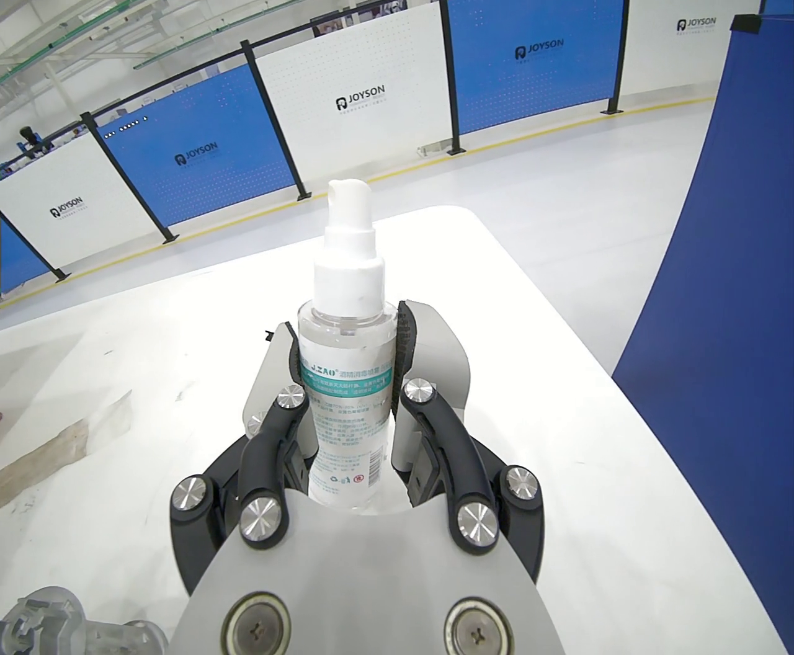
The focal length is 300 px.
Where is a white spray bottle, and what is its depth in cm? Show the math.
Pixel: (348, 326)
Endpoints: (299, 344), (394, 344)
Size in the image = 394 − 299 = 95 px
Real size ≈ 3.3 cm
Depth = focal length × real size / size in the image = 300 × 3.3 / 95 = 10.4 cm
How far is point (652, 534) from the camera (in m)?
0.107
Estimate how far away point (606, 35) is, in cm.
220.3
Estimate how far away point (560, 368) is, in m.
0.173
